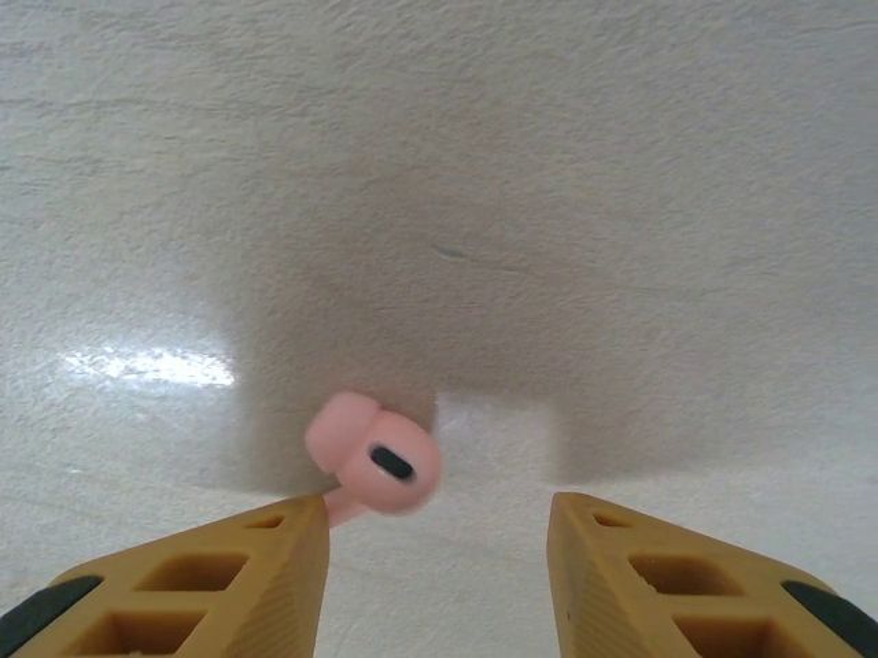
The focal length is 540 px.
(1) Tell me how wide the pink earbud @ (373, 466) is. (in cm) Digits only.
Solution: 1.8
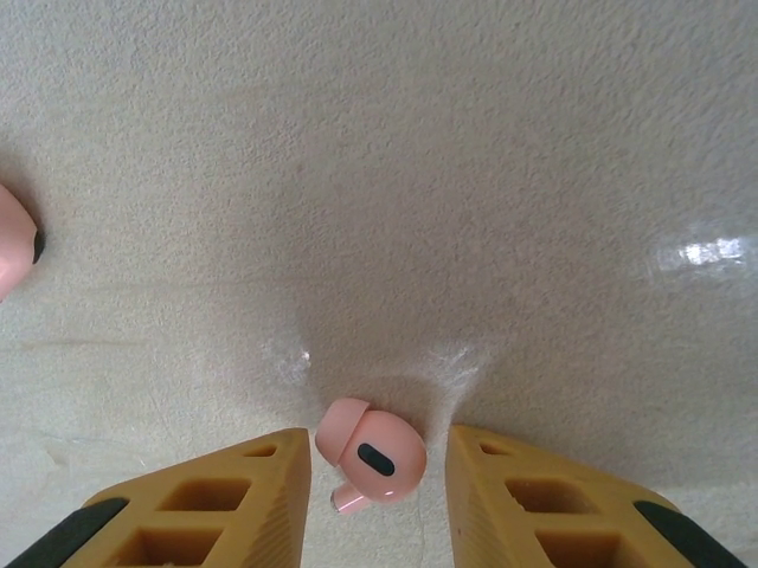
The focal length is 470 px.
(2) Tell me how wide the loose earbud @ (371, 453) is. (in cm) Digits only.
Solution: 1.8
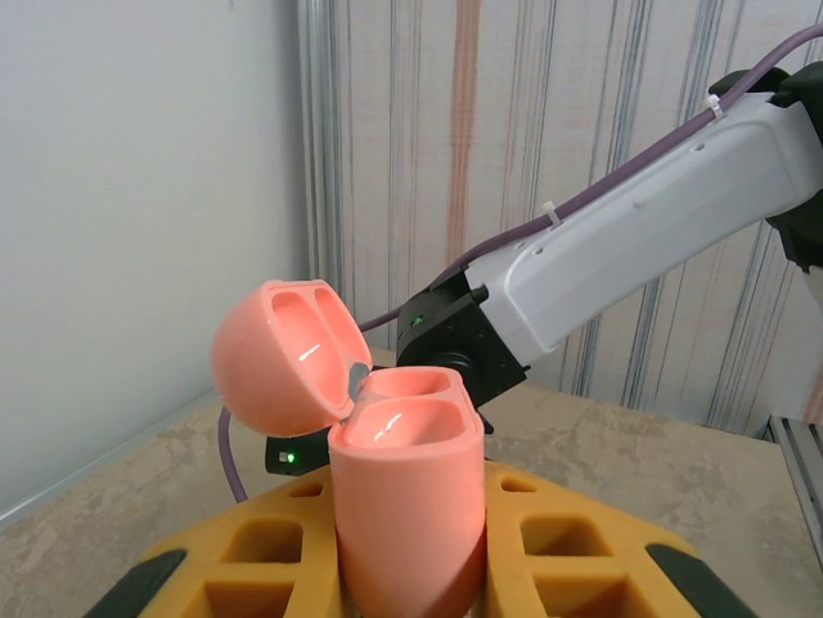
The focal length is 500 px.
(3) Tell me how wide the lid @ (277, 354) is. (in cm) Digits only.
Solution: 2.1
